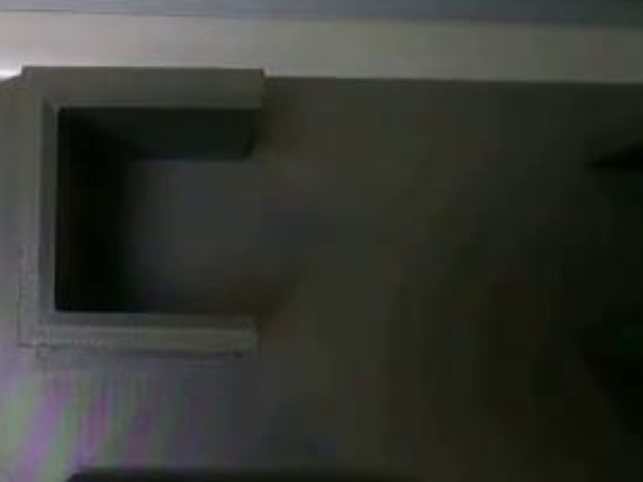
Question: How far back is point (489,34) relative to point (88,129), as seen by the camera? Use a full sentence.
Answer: Point (489,34) is more remote from the camera than point (88,129) by 0.041 m.

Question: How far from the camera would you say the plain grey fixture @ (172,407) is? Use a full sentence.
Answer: The scene depth at the plain grey fixture @ (172,407) is 0.161 m.

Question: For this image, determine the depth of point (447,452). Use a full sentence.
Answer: Seen from the camera, point (447,452) lies at a depth of 0.169 m.

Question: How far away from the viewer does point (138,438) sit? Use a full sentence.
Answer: By my estimate, point (138,438) is 0.159 m from the camera.

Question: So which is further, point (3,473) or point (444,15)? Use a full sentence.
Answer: In this photo, of point (3,473) and point (444,15), the more distant one is point (444,15).

